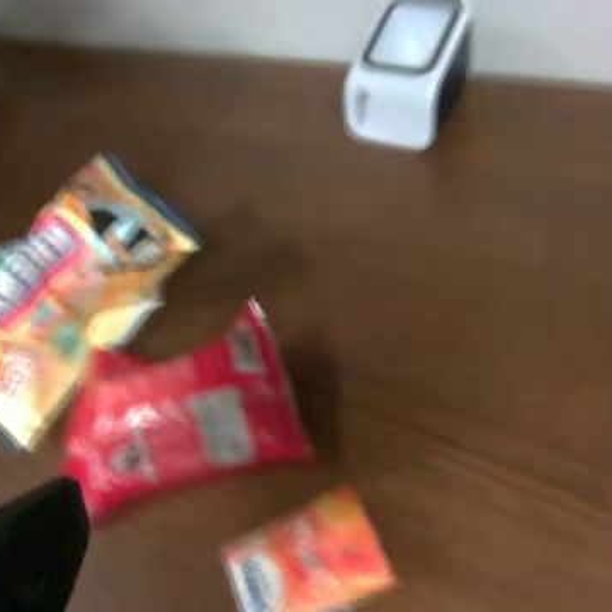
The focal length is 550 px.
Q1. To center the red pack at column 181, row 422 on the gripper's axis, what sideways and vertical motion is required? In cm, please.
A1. 10.2 cm left / 12.7 cm down

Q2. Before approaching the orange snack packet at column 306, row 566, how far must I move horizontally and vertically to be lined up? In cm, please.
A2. 2.3 cm left / 16.3 cm down

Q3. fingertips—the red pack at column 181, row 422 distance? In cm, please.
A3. roughly 25.2 cm

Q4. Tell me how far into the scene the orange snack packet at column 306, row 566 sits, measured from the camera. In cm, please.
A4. roughly 27.6 cm

